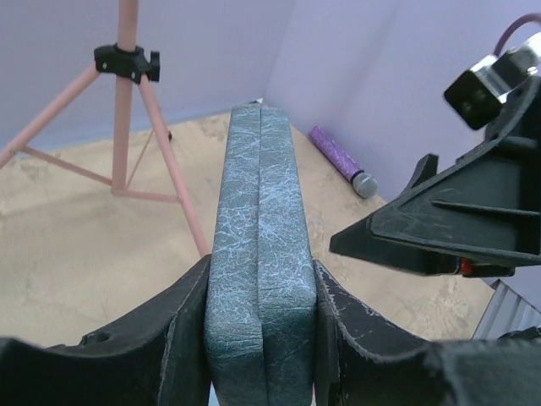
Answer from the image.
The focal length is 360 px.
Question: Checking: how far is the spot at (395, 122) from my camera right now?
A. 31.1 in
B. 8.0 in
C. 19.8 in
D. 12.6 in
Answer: A

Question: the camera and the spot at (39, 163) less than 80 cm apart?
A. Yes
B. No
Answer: A

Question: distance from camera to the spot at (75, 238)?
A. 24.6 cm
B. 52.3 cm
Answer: B

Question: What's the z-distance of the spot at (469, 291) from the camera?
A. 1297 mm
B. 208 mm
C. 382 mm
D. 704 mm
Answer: D

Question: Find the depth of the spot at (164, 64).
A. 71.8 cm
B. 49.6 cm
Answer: A

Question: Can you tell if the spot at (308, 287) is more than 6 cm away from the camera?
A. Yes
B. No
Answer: A

